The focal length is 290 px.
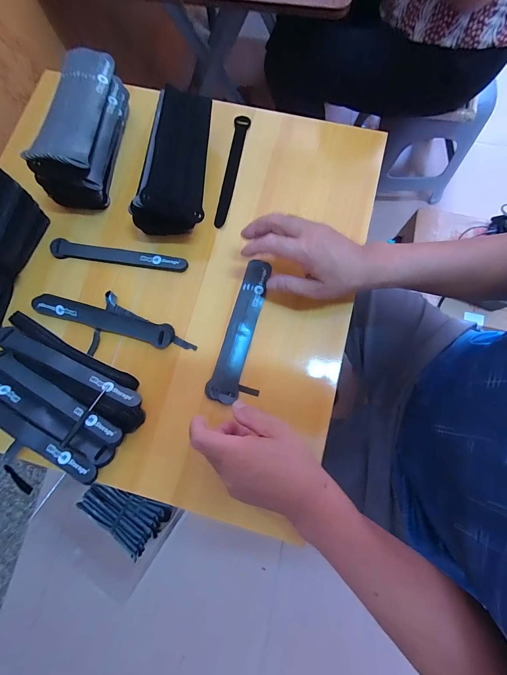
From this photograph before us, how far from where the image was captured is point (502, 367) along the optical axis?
0.894ft

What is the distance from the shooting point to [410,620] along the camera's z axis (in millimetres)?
232

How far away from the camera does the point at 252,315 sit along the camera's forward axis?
397 millimetres

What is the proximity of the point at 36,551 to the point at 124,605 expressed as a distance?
26.0 cm

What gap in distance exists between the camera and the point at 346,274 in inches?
12.84

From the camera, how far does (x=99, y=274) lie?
0.414 meters

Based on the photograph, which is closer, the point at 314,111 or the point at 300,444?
the point at 300,444

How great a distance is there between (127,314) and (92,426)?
15.0 centimetres

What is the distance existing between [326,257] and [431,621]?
1.102ft

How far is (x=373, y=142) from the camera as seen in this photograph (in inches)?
18.39

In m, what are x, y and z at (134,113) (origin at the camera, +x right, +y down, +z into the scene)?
(-0.201, -0.379, 0.484)

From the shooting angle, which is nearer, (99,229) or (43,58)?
(99,229)

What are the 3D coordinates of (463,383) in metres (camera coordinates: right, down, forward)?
(0.231, 0.050, 0.316)

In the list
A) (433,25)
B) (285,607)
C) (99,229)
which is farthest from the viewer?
(285,607)

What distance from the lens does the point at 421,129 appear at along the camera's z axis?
72.2cm

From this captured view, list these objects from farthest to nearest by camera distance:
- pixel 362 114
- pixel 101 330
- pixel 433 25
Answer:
pixel 362 114 → pixel 433 25 → pixel 101 330

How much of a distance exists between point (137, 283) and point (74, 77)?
11.54 inches

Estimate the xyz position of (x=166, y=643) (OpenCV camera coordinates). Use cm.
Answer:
(-21.8, 76.8, 71.9)

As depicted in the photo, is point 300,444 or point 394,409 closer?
point 300,444

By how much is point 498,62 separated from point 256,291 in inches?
26.45

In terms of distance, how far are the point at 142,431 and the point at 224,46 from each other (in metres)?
0.824

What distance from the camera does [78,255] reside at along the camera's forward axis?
0.416 metres

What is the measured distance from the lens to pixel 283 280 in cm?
35.5
